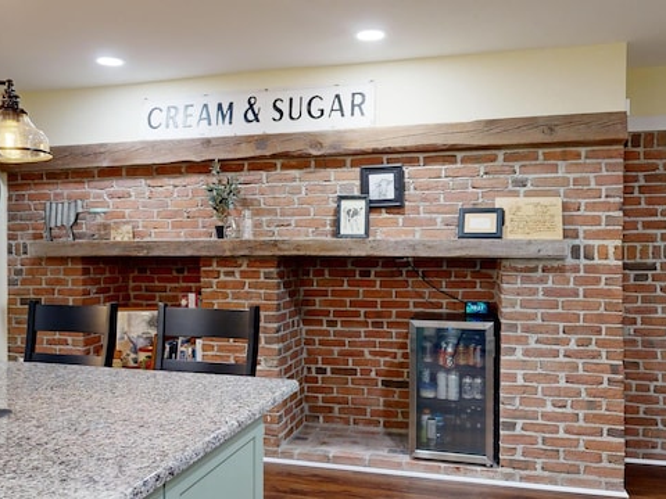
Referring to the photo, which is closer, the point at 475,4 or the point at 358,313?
the point at 475,4

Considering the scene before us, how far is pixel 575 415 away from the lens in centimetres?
302

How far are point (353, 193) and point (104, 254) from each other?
1588 mm

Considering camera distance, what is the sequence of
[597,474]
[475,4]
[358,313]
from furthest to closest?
1. [358,313]
2. [597,474]
3. [475,4]

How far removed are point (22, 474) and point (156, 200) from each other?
2781mm

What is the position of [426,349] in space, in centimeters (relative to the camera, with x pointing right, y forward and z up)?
(53, 333, -57)

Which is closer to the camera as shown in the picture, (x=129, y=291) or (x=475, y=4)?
(x=475, y=4)

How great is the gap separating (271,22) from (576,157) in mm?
1686

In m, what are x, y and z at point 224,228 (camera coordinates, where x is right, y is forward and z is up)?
(-0.65, 3.49, 0.13)

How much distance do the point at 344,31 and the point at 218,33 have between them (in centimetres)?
61

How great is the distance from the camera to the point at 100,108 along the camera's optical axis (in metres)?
3.74

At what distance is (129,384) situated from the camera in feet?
5.88

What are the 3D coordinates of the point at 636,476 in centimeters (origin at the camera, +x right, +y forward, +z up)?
(168, 324, -125)

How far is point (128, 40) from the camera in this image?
2902mm

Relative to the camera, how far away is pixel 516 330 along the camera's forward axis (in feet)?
10.1

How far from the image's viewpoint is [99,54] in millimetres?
3112

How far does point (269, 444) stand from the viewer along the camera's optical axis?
3.41m

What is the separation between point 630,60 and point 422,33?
1298 millimetres

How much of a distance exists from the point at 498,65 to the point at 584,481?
2214 mm

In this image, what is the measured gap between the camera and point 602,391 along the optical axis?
9.83 ft

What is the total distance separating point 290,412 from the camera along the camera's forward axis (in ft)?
11.7

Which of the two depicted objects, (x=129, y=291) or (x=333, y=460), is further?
(x=129, y=291)

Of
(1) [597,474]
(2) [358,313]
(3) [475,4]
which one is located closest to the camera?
(3) [475,4]
